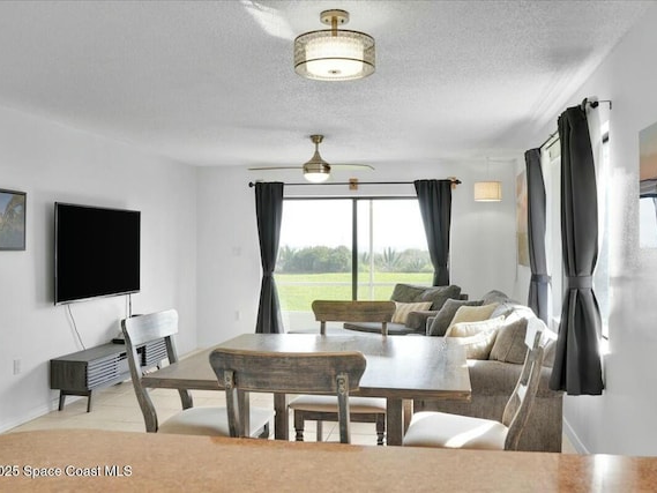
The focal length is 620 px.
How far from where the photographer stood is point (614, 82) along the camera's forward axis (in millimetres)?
3409

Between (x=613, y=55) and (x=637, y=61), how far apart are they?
0.45 m

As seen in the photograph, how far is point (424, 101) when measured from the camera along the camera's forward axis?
4.63m

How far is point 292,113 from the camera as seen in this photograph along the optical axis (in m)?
5.08

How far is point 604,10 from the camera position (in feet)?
9.37

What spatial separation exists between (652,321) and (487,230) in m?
5.21

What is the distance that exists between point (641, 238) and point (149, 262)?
562 centimetres

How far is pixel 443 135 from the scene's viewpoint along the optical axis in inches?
242

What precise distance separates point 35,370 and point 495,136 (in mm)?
4757

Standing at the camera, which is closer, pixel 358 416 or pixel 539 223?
pixel 358 416

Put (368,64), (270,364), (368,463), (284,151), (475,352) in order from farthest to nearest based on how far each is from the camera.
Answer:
(284,151)
(475,352)
(368,64)
(270,364)
(368,463)

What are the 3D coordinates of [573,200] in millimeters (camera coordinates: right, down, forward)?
(1437, -271, 3599)

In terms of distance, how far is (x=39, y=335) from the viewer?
5.30 m

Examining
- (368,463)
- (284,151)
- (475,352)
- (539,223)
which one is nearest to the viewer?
(368,463)

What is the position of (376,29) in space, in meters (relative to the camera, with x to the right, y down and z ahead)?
(0.24, -1.09, 3.09)

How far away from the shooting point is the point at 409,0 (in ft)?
8.99

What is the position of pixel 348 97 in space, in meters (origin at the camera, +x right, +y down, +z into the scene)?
(0.14, -1.09, 4.53)

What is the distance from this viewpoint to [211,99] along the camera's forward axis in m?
4.65

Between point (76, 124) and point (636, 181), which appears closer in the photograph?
point (636, 181)

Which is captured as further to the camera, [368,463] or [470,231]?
[470,231]

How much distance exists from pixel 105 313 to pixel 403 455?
5.74 m

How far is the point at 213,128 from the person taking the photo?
5781 mm

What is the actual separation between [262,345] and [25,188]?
302 centimetres
